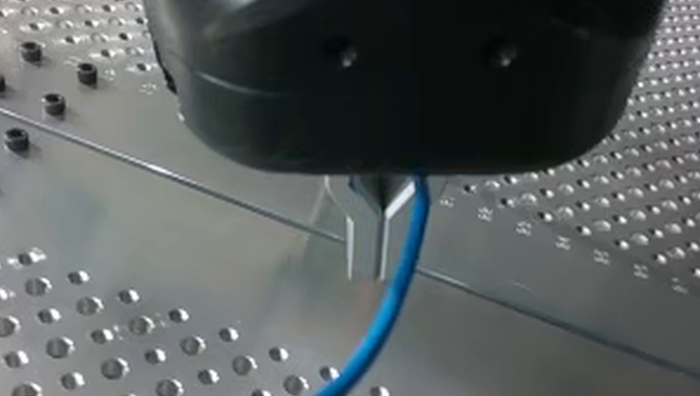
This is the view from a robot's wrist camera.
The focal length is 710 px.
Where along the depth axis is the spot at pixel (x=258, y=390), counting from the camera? 250 mm.
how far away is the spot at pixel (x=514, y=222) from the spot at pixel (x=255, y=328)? 153 mm.
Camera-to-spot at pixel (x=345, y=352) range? 272 mm.
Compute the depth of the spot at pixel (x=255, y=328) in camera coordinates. 269 mm.
